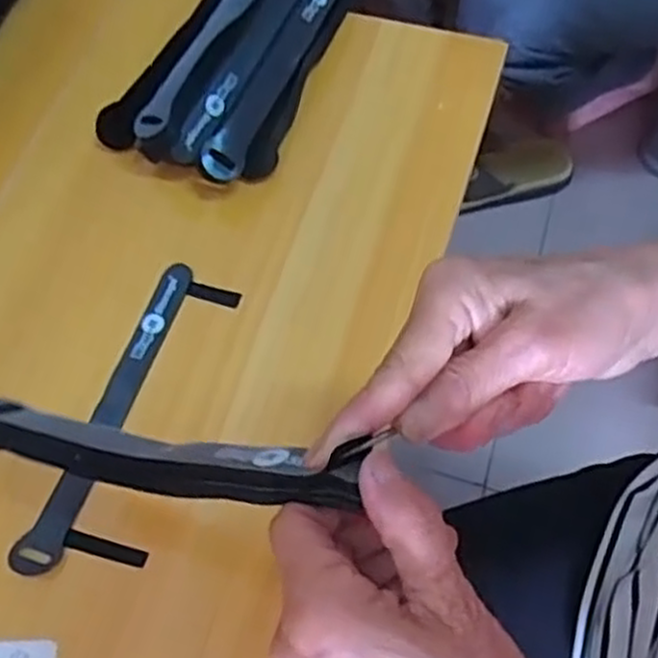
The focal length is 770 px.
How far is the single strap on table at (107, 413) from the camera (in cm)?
44.9
